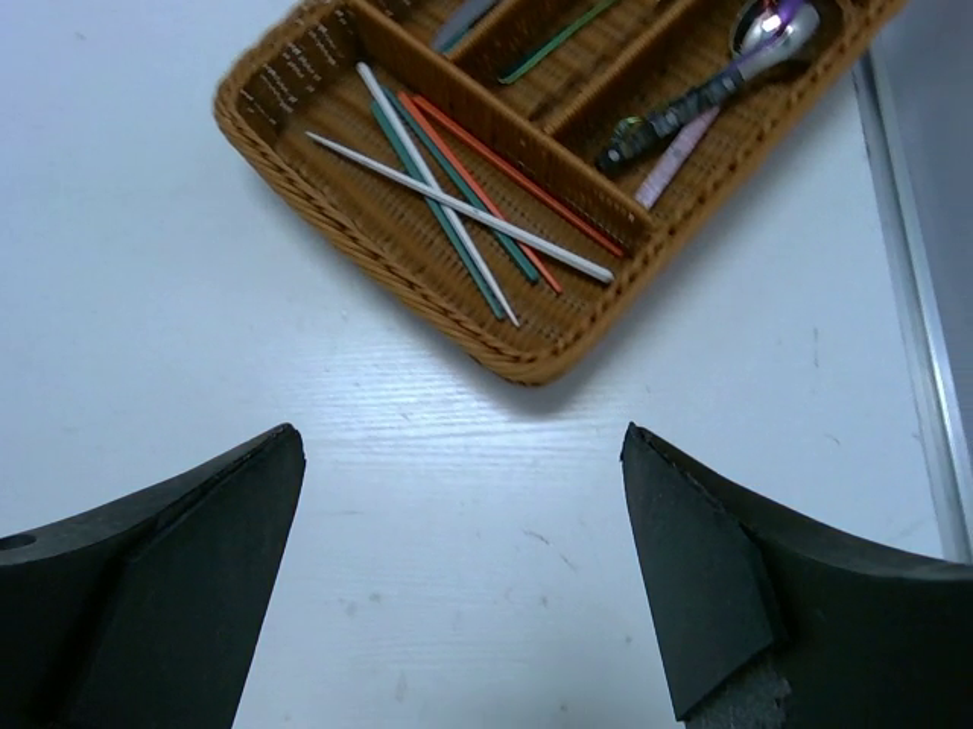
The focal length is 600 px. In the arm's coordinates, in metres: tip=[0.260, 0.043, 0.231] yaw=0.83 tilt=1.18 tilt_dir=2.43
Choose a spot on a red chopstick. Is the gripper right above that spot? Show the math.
Red chopstick: pixel (423, 105)
Going straight down, the gripper lands at: (505, 503)
Offset right in the picture ≈ -0.056 m
Offset up in the picture ≈ 0.275 m
Picture right, in the arm's axes = (cos(yaw), sin(yaw)) = (cos(0.83), sin(0.83)) = (0.675, 0.738)
Picture up, in the arm's axes = (-sin(yaw), cos(yaw)) = (-0.738, 0.675)
Move = offset right × picture right + offset up × picture up = -0.056 × (0.675, 0.738) + 0.275 × (-0.738, 0.675) = (-0.241, 0.144) m
Target = tip + move = (0.260, 0.043) + (-0.241, 0.144) = (0.019, 0.187) m
Distance to move = √((-0.241)² + 0.144²) = 0.281 m
Lined up (within 0.02 m)? 0.281 ≥ 0.02, so no
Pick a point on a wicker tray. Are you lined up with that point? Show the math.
Wicker tray: pixel (292, 84)
Going straight down, the gripper lands at: (505, 503)
Offset right in the picture ≈ -0.145 m
Offset up in the picture ≈ 0.281 m
Picture right, in the arm's axes = (cos(yaw), sin(yaw)) = (cos(0.83), sin(0.83)) = (0.675, 0.738)
Picture up, in the arm's axes = (-sin(yaw), cos(yaw)) = (-0.738, 0.675)
Move = offset right × picture right + offset up × picture up = -0.145 × (0.675, 0.738) + 0.281 × (-0.738, 0.675) = (-0.305, 0.083) m
Target = tip + move = (0.260, 0.043) + (-0.305, 0.083) = (-0.045, 0.126) m
Distance to move = √((-0.305)² + 0.083²) = 0.316 m
Lined up (within 0.02 m)? 0.316 ≥ 0.02, so no
